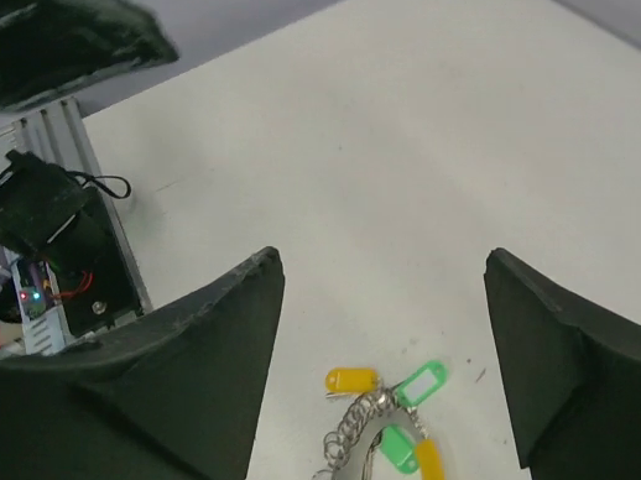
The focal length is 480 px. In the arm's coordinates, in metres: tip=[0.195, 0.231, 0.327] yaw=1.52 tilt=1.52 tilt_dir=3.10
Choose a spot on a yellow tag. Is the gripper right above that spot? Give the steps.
Yellow tag: pixel (342, 379)
Going straight down, the gripper lands at: (426, 440)
Offset right in the image ~ -0.075 m
Offset up in the image ~ 0.053 m
Image right, in the arm's axes = (cos(yaw), sin(yaw)) = (cos(1.52), sin(1.52)) = (0.051, 0.999)
Image up, in the arm's axes = (-sin(yaw), cos(yaw)) = (-0.999, 0.051)
Move = offset right * image right + offset up * image up = -0.075 * (0.051, 0.999) + 0.053 * (-0.999, 0.051) = (-0.057, -0.072) m
Target = tip + move = (0.195, 0.231) + (-0.057, -0.072) = (0.138, 0.159) m
Length of the move = sqrt((-0.057)**2 + (-0.072)**2) = 0.092 m
Lined up (within 0.02 m)? 0.092 >= 0.02, so no
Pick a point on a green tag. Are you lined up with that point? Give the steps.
Green tag: pixel (427, 381)
Going straight down, the gripper lands at: (426, 440)
Offset right in the image ~ 0.003 m
Offset up in the image ~ 0.048 m
Image right, in the arm's axes = (cos(yaw), sin(yaw)) = (cos(1.52), sin(1.52)) = (0.051, 0.999)
Image up, in the arm's axes = (-sin(yaw), cos(yaw)) = (-0.999, 0.051)
Move = offset right * image right + offset up * image up = 0.003 * (0.051, 0.999) + 0.048 * (-0.999, 0.051) = (-0.048, 0.005) m
Target = tip + move = (0.195, 0.231) + (-0.048, 0.005) = (0.147, 0.236) m
Length of the move = sqrt((-0.048)**2 + 0.005**2) = 0.048 m
Lined up (within 0.02 m)? 0.048 >= 0.02, so no
